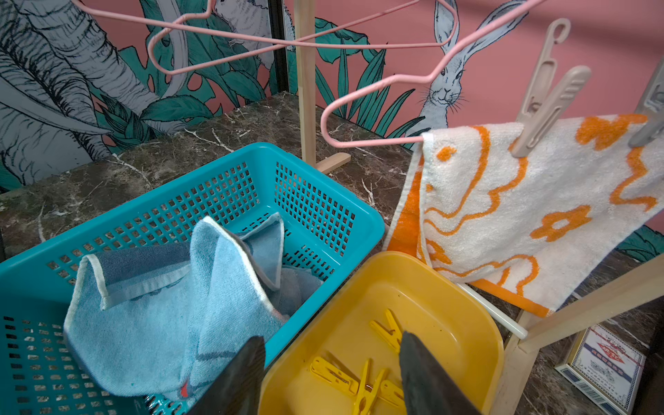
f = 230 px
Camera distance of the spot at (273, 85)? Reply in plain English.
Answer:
The range from the camera to the spot at (273, 85) is 81.2 centimeters.
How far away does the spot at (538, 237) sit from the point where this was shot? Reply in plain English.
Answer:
Measured from the camera, the spot at (538, 237) is 25.3 centimeters away.
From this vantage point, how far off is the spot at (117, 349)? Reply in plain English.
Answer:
Looking through the camera, the spot at (117, 349) is about 24.4 centimeters away.
